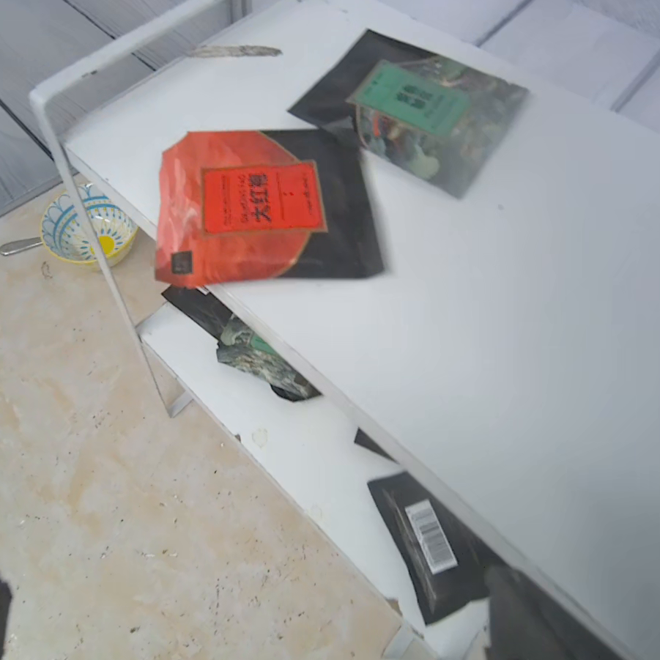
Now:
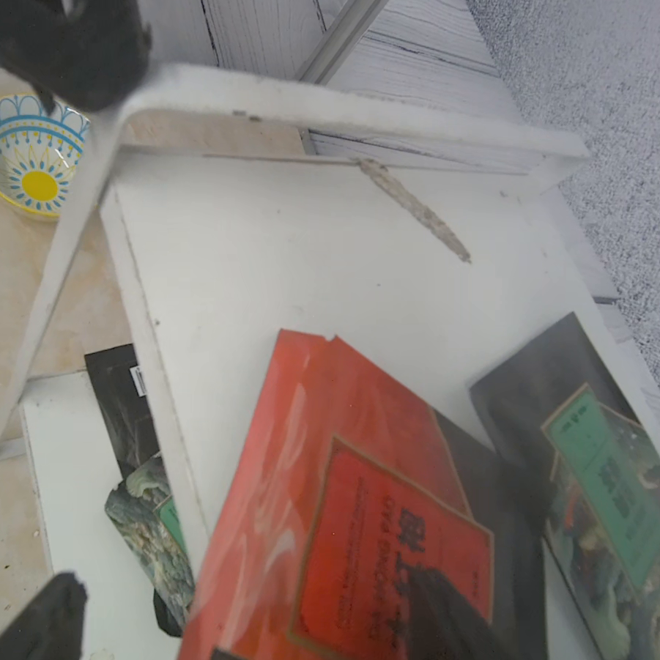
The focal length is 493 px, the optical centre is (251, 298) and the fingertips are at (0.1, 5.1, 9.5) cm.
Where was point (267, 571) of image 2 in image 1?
[183, 219]
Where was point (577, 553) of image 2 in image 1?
[388, 142]
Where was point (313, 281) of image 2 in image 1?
[180, 121]
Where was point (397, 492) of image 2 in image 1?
[245, 171]
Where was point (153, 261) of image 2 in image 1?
[97, 161]
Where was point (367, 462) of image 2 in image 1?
[223, 168]
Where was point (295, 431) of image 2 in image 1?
[180, 175]
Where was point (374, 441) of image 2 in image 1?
[225, 159]
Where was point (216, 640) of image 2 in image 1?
[172, 247]
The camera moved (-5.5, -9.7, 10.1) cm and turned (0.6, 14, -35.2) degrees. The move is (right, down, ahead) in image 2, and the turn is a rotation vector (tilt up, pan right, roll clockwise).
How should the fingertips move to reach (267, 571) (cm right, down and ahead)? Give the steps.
Match in image 1: (183, 219)
Lens distortion: small
With the camera's turn undone = (183, 219) rotated by (-0.6, -14, 35.2) degrees = (123, 157)
Parallax in y = 157 - 571 = -414 px
Pixels from centre = 157 - 298 = -141 px
Depth = (focal length * move down - pixels from centre * move ahead) / parallax = (493 * (-9.7) - (-141) * 10.1) / (-414) = (-4782.1 - (-1424.1)) / (-414) = -3358 / (-414) = 8.1 cm
Right of the camera: about 0.3 cm
Down from the camera: about 4.2 cm
From the fingertips = (right, down, depth) - fingertips = (0.3, 4.2, 8.1) - (0.1, 5.1, 9.5) = (0.2, -0.9, -1.4) cm
Between the fingers? maybe
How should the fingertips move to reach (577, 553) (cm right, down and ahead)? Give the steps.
Match in image 1: (388, 142)
Lens distortion: small, but non-square pixels can throw off triangulation
Estimated depth: about 13.6 cm
Right of the camera: about 9.0 cm
Down from the camera: about 6.5 cm
From the fingertips = (right, down, depth) - fingertips = (9.0, 6.5, 13.6) - (0.1, 5.1, 9.5) = (8.9, 1.4, 4.1) cm
Between the fingers? no
